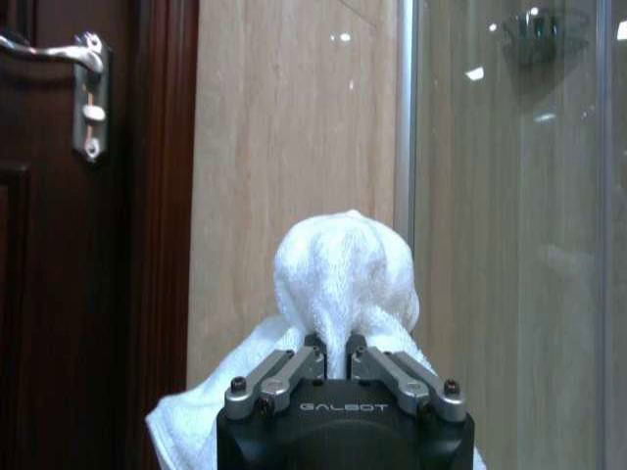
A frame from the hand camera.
The depth gap between the towel at (x=342, y=279) and the farther pixel (x=474, y=149) is 457 mm.
The camera's distance to pixel (x=302, y=99) comes out to 622 mm.
From the viewpoint of this photo, pixel (x=143, y=180) is 461 mm away.
Out of pixel (x=519, y=383) and pixel (x=447, y=232), the one further from the camera is pixel (x=447, y=232).
Pixel (x=117, y=435) is at a depth of 472 mm.
distance from the towel at (x=342, y=279) to pixel (x=519, y=383) is roughly 544 mm
The depth at pixel (x=212, y=150) is 517 mm.
